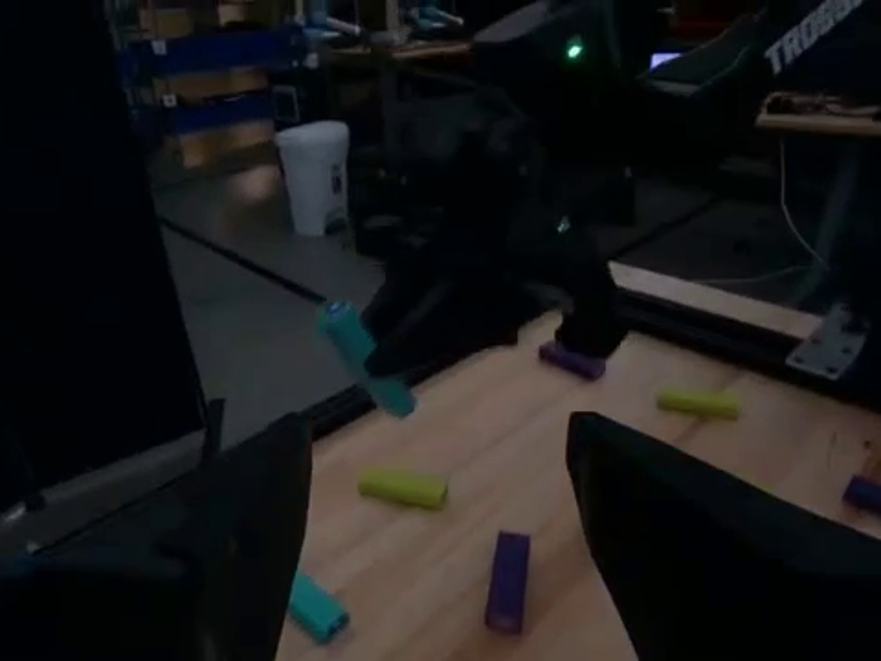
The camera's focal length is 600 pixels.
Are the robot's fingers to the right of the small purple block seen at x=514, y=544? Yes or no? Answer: no
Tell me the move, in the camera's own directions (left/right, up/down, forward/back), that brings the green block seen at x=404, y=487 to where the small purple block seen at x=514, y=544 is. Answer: right by 8.2 cm / down by 2.7 cm / back by 6.4 cm
